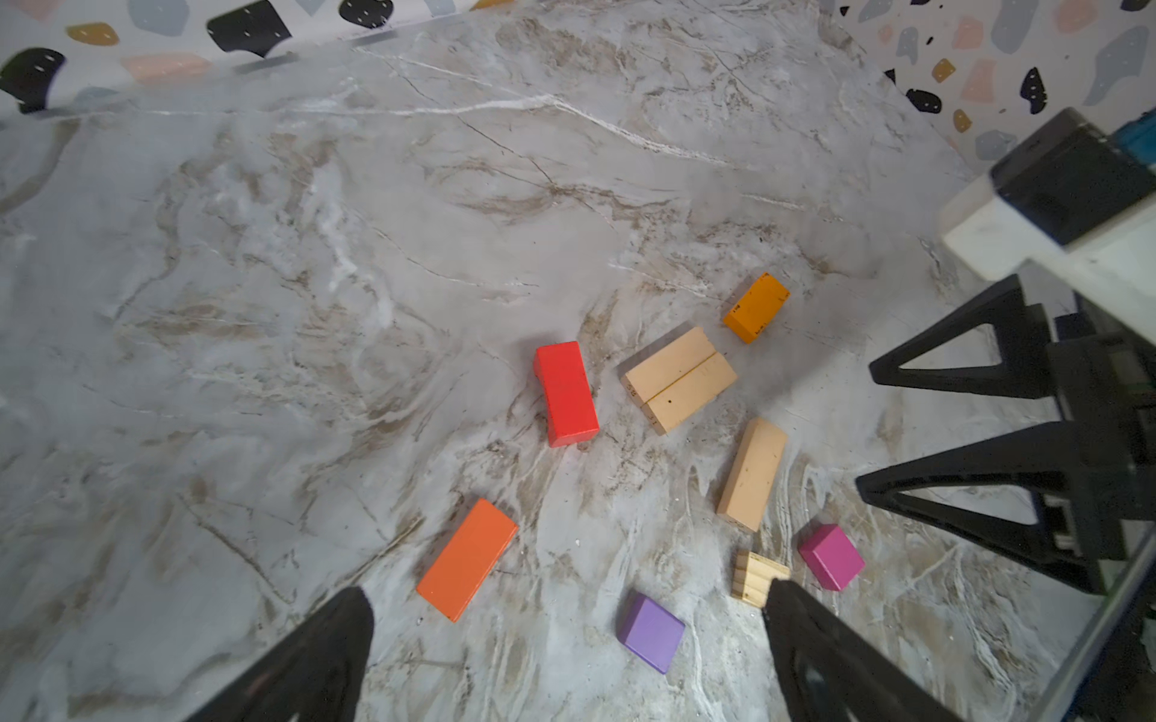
On the image's horizontal axis, does the orange-red block at pixel (467, 558) fall left or right of the purple cube at pixel (651, 632)?
a: left
b: right
=> a
Is the red block at pixel (567, 394) narrow enough to go between the gripper's fingers at their full opening of 6 cm?
a: No
b: Yes
=> b
In the frame, which way do you look from the red block at pixel (567, 394) to find the orange-red block at pixel (467, 558): down or up?
a: up
b: down
=> b
